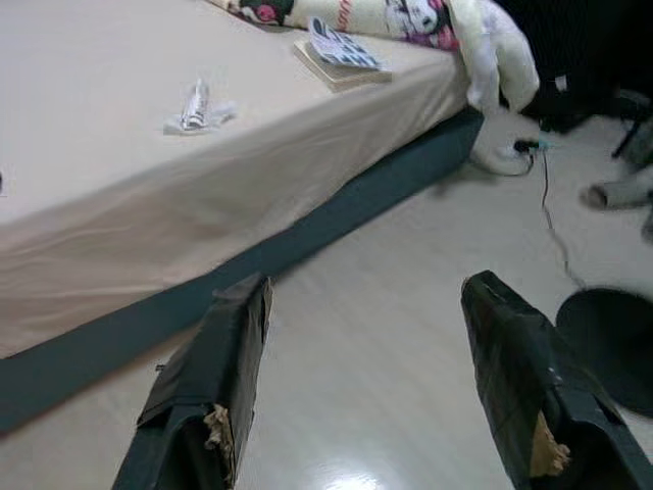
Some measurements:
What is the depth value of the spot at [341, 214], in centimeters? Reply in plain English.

The camera sees the spot at [341, 214] at a depth of 105.2 centimeters.

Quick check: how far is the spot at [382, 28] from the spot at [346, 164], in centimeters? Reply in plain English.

Measured point to point, the spot at [382, 28] and the spot at [346, 164] are 34.7 centimeters apart.

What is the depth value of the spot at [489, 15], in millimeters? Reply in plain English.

The estimated depth of the spot at [489, 15] from the camera is 927 millimeters.

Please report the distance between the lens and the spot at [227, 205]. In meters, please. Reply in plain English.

From the viewpoint of this photo, the spot at [227, 205] is 0.758 meters away.

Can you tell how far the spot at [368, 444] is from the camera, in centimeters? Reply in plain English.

The spot at [368, 444] is at a depth of 79.9 centimeters.

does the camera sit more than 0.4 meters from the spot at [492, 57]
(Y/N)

Y

